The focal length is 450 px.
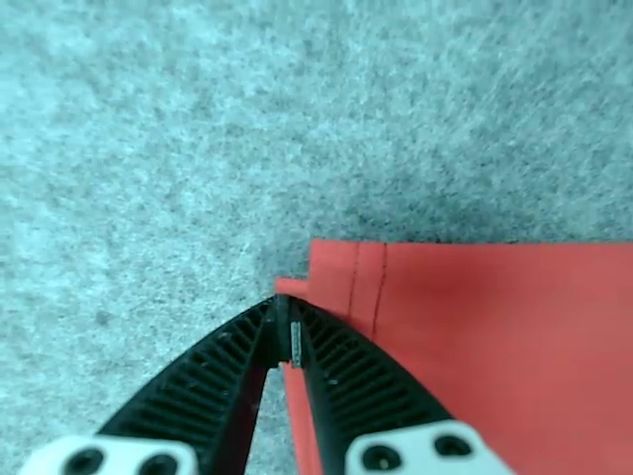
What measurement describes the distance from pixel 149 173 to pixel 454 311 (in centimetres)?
8.2

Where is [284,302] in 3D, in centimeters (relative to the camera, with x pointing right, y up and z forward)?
(-0.5, -1.7, 11.1)

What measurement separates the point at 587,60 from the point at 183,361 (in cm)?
10.4

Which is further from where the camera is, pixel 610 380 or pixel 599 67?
pixel 610 380

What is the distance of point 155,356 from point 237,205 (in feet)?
0.160

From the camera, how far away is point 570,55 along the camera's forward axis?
0.310 feet

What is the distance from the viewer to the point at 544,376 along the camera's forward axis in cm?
12.4

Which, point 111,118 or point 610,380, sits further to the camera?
point 610,380

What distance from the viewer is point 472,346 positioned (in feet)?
0.395

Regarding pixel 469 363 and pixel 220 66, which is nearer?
pixel 220 66

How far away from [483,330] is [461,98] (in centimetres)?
6.0

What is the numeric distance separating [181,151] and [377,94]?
44mm

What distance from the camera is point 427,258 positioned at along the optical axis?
0.366 ft

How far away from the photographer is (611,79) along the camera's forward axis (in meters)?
0.096

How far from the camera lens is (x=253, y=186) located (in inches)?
4.07

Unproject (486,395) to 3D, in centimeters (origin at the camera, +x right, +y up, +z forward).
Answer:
(5.1, -4.6, 12.7)

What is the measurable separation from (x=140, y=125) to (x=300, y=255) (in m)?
0.047

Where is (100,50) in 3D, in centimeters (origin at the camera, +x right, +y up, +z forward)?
(-4.1, 3.7, 9.1)

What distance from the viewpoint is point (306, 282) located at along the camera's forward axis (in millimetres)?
115

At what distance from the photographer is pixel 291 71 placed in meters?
0.094

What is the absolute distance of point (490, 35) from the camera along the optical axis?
0.304ft
